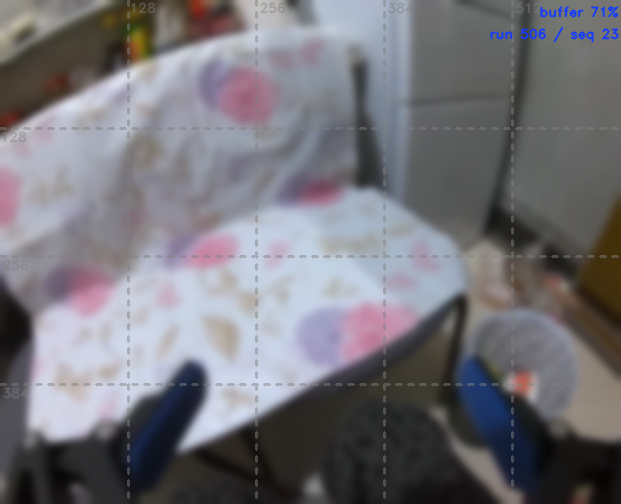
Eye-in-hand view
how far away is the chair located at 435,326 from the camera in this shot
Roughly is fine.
38 centimeters.
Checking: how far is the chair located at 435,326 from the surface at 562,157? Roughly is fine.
88 centimeters.
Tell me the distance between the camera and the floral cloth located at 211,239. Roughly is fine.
57 centimeters.
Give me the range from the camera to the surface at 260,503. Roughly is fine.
29 centimeters.
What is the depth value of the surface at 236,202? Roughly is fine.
59 centimeters.
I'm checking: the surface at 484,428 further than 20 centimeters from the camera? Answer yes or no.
No.
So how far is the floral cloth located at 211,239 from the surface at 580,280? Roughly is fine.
116 centimeters.
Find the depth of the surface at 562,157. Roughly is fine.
76 centimeters.
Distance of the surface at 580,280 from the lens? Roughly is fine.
80 centimeters.
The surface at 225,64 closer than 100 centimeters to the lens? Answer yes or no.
Yes.
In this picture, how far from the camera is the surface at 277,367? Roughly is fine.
34 centimeters.
